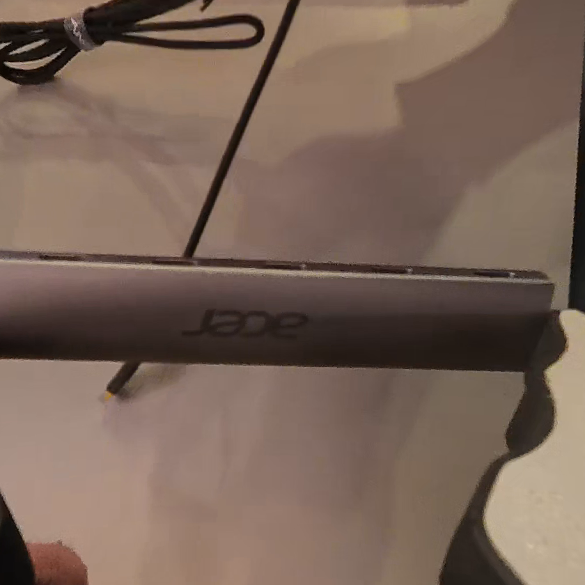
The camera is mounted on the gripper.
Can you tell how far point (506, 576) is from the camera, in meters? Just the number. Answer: 0.065
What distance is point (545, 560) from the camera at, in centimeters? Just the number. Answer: 6.7
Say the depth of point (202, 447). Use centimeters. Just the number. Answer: 26.3
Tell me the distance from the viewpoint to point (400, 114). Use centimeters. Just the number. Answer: 29.3
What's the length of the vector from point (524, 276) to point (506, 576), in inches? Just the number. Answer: 2.6
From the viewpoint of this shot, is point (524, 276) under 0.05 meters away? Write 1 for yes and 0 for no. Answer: 0
